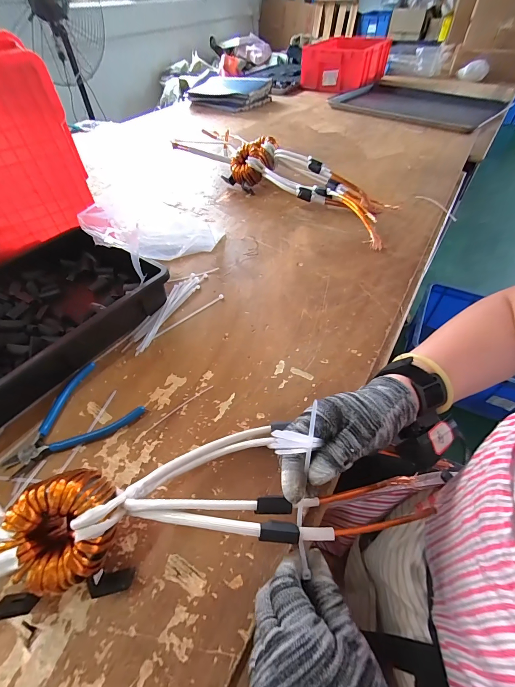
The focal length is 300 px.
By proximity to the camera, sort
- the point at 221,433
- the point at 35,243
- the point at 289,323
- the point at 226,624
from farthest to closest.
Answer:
the point at 35,243 → the point at 289,323 → the point at 221,433 → the point at 226,624

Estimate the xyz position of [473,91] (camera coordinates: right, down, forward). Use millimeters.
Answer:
(949, -1108, 1326)

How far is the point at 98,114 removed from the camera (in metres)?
1.943

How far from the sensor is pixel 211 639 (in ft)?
0.799

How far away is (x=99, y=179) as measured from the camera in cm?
82.8

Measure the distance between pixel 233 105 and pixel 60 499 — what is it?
4.610ft

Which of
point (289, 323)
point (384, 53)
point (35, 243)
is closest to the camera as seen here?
point (289, 323)

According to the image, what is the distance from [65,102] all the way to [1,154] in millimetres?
2013

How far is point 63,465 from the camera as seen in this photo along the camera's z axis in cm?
33.6

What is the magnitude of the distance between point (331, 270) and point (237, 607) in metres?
0.482

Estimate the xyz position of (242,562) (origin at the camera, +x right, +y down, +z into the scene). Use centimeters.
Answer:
(-1.4, 20.0, 27.6)

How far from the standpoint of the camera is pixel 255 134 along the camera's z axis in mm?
1092

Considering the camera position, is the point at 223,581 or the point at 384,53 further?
the point at 384,53

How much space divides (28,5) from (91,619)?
8.008 ft

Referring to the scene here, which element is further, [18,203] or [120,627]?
[18,203]

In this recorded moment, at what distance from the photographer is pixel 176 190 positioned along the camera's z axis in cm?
74.8

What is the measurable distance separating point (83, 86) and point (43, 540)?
2481 millimetres

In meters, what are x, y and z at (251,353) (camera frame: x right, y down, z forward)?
(-0.009, 0.014, 0.430)

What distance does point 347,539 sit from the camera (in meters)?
0.427

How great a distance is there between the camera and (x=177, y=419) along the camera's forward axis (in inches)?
14.52

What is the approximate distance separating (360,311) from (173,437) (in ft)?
1.082

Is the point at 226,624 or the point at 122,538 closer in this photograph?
the point at 226,624

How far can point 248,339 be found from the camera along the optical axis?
448 mm
